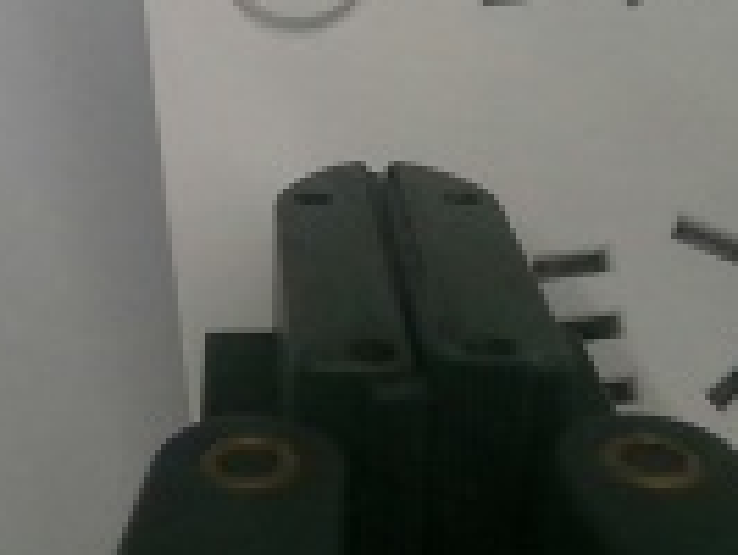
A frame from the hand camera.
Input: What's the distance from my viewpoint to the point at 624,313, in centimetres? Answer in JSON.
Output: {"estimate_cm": 12.0}
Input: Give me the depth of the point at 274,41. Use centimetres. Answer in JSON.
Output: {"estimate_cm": 12.3}
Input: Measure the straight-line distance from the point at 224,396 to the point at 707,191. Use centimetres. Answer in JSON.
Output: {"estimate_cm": 6.1}
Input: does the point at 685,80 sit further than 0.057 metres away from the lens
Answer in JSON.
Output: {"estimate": true}
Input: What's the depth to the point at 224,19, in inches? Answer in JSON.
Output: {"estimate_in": 4.8}
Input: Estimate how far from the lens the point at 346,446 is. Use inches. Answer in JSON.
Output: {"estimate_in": 2.9}
